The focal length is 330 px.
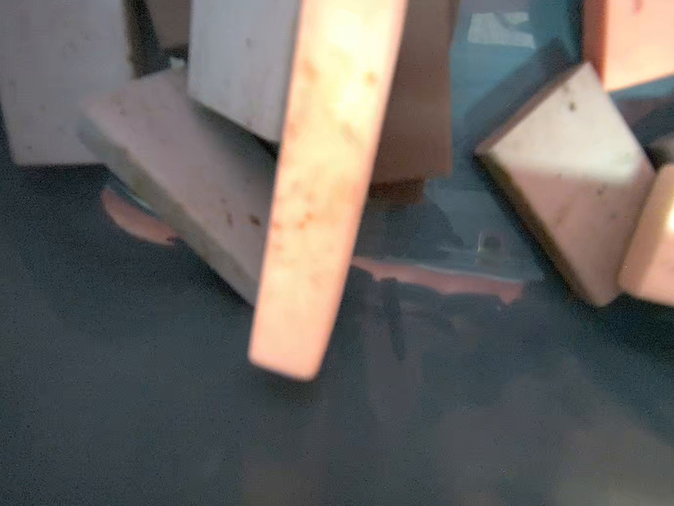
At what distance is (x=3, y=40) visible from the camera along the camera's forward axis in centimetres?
6.0

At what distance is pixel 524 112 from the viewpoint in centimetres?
6.8

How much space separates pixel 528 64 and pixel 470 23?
0.052ft

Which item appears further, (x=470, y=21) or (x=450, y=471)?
(x=470, y=21)

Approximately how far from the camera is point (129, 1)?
6.3 centimetres

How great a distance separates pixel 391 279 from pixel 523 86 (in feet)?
0.17

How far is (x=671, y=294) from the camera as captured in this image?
6.5 cm

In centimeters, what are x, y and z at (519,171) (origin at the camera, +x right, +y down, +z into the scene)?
(3.9, -1.6, 6.9)

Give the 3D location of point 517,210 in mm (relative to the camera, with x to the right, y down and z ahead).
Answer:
(43, -10, 76)

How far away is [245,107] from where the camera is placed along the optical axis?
54 mm

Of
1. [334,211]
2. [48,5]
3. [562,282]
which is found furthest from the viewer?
[562,282]

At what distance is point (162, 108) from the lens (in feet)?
0.20

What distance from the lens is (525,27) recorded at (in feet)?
0.23

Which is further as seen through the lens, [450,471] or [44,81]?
[44,81]

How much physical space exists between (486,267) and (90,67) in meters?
0.10

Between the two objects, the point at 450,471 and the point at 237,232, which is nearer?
the point at 450,471

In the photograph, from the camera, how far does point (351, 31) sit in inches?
1.22

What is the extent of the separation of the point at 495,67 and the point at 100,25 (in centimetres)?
8.2

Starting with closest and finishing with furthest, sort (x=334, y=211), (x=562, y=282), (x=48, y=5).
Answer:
(x=334, y=211) < (x=48, y=5) < (x=562, y=282)

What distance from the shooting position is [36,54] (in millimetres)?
61

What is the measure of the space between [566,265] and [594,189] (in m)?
0.02

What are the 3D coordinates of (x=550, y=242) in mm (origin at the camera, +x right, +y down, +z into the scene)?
(49, -2, 75)

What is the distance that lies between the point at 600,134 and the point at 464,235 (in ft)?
0.11
